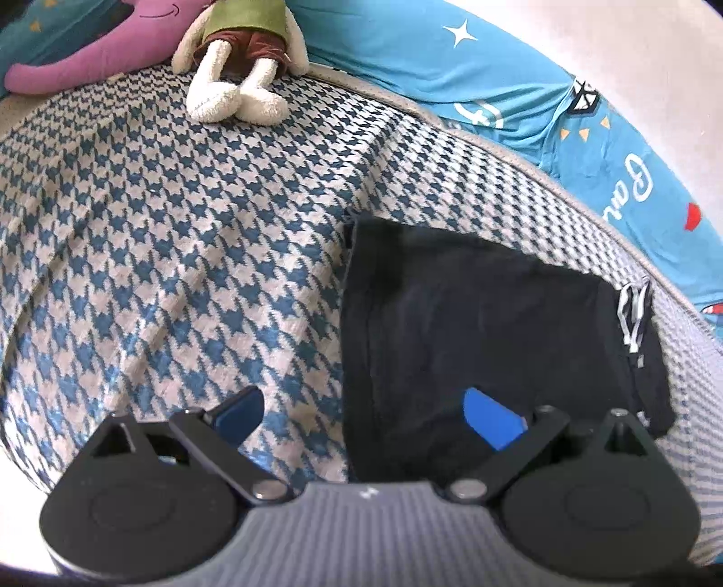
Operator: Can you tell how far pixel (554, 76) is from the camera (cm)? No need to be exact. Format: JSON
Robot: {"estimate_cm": 34}
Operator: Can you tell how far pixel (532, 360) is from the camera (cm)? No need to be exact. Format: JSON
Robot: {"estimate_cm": 24}
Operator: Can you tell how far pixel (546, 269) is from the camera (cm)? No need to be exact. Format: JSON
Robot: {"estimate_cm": 29}
